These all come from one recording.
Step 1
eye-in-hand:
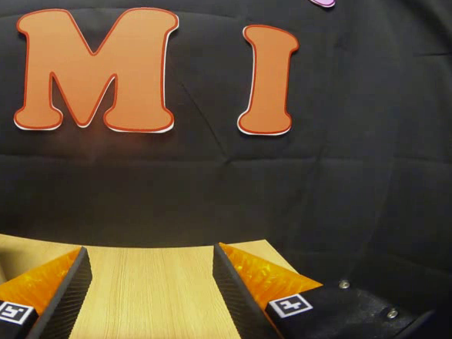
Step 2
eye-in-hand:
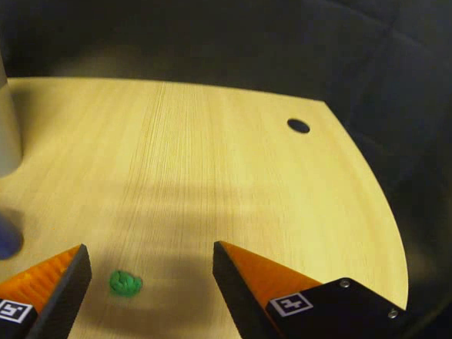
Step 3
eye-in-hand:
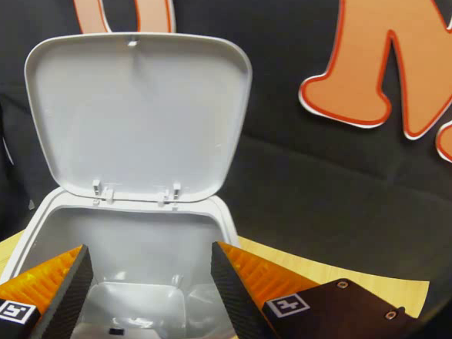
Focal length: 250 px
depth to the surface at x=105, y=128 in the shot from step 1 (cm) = 46.5
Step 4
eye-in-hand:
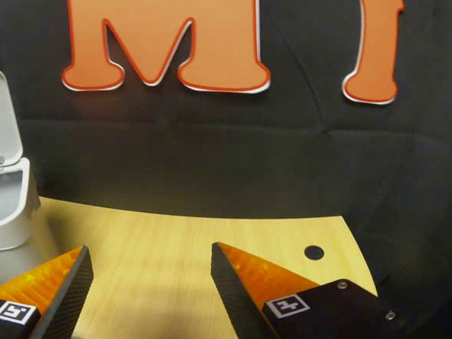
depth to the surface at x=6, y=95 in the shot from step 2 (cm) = 22.0
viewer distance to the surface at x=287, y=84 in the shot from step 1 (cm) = 58.1
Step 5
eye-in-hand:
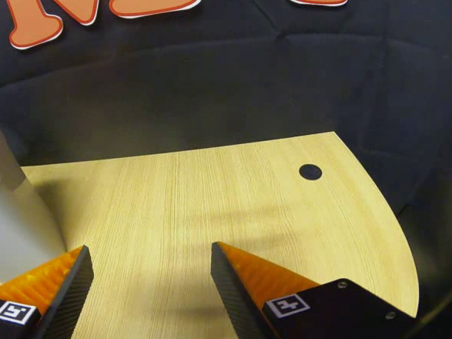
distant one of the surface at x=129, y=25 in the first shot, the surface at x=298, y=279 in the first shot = surface at x=129, y=25 in the first shot
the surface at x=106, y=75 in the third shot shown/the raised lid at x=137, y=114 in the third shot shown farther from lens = raised lid at x=137, y=114 in the third shot shown
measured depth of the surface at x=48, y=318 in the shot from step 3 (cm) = 6.2
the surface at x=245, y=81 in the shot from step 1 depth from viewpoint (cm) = 54.0
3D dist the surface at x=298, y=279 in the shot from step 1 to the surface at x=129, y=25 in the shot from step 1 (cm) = 54.2
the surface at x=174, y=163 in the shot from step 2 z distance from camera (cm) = 34.9
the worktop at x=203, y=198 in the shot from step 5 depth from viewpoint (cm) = 49.0
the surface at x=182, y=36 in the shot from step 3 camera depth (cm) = 14.6
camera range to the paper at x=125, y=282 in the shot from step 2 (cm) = 20.9
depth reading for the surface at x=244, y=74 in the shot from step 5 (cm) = 44.2
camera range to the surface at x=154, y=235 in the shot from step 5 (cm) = 42.4
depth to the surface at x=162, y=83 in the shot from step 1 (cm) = 47.3
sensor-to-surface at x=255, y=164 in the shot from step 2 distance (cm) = 38.7
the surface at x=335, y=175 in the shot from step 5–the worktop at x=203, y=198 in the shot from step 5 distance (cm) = 29.5
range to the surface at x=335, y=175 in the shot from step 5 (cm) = 51.6
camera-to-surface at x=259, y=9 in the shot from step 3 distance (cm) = 24.2
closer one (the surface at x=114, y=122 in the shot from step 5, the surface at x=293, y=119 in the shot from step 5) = surface at x=114, y=122 in the shot from step 5
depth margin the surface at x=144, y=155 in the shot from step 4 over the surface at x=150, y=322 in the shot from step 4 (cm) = 11.0
